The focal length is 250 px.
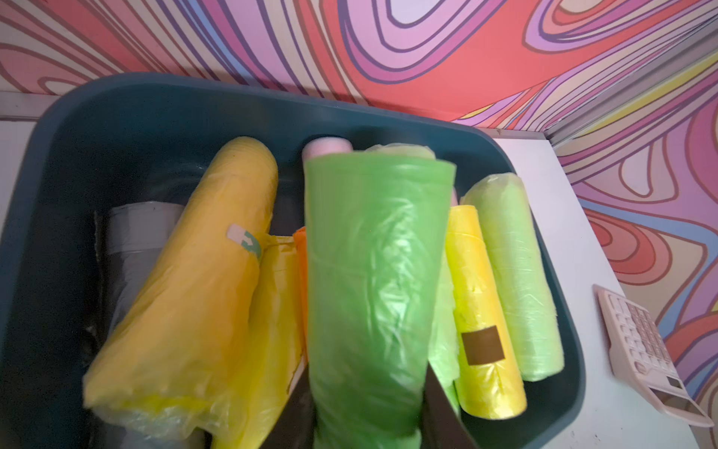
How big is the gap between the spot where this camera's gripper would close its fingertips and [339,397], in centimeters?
3.3

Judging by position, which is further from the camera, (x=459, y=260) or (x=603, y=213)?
(x=603, y=213)

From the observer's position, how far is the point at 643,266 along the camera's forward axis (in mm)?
438

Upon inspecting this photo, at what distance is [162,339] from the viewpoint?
100 millimetres

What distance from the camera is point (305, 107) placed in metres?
0.19

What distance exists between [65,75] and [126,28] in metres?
0.07

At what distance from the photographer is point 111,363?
93mm

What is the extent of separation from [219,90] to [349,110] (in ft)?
0.29

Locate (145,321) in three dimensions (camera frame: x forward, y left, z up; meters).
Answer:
(0.102, 0.088, -0.039)

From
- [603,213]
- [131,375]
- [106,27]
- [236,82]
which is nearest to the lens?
[131,375]

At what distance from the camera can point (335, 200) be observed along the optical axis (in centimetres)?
6.3

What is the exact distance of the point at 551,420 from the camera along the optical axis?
0.18m

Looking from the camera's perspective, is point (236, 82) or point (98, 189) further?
point (236, 82)

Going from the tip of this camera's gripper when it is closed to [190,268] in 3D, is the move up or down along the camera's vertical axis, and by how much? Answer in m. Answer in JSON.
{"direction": "up", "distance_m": 0.029}

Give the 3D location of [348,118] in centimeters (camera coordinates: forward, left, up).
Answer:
(20.5, 1.0, 7.7)

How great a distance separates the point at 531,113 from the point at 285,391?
20.97 inches

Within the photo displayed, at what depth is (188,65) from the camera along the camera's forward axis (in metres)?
0.21

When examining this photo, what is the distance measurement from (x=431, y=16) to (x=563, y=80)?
28.2 centimetres

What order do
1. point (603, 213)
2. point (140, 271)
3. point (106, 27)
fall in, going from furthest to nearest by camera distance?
point (603, 213) → point (106, 27) → point (140, 271)

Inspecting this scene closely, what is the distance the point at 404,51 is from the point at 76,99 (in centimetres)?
25.5

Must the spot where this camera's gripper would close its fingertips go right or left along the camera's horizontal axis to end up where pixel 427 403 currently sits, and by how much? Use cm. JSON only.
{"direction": "right", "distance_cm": 1.6}

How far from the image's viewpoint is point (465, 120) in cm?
40.4

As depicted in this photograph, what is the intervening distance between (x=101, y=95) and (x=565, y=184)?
0.60 meters

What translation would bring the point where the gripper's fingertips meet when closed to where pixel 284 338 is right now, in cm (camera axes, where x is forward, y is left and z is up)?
(5.4, 4.5, -1.5)

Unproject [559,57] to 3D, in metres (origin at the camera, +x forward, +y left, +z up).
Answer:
(0.332, -0.263, 0.202)

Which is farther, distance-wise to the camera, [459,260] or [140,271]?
[459,260]

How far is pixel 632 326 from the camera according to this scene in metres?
0.36
